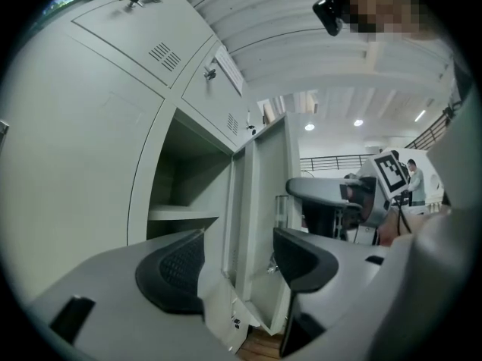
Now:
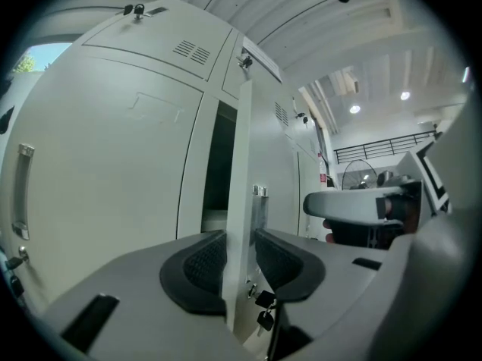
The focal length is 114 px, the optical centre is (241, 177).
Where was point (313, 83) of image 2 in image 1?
[278, 98]
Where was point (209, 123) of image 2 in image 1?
[164, 128]
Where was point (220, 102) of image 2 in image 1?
[177, 109]
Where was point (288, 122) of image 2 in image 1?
[237, 132]
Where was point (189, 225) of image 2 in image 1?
[139, 212]
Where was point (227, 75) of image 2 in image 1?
[189, 84]
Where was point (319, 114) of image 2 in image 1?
hidden
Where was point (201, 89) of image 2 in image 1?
[163, 96]
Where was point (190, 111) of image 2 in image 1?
[149, 115]
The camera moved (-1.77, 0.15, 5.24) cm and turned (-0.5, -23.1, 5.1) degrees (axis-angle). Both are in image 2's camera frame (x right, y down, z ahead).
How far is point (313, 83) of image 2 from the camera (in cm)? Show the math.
Same point in image 1: (278, 98)
Lens distortion: too large to triangulate
Depth ~ 291.4 cm
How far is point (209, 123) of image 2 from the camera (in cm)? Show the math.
Same point in image 1: (164, 128)
Lens distortion: too large to triangulate
Depth ~ 16.2 cm
